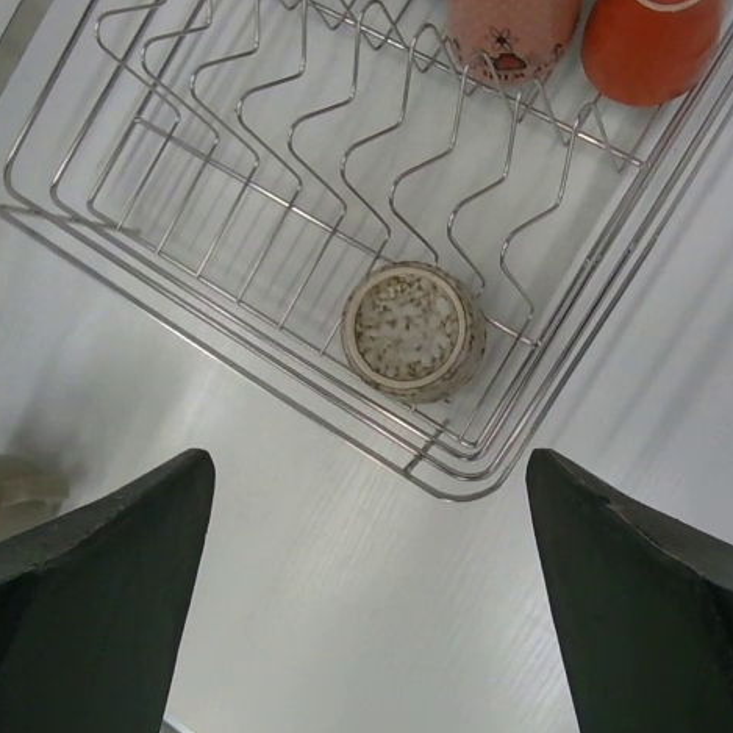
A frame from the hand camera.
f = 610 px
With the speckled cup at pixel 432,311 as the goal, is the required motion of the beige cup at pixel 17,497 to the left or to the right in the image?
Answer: right
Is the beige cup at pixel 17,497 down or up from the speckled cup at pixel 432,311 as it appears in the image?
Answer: down
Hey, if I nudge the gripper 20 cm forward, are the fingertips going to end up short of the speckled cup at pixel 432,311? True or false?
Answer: false
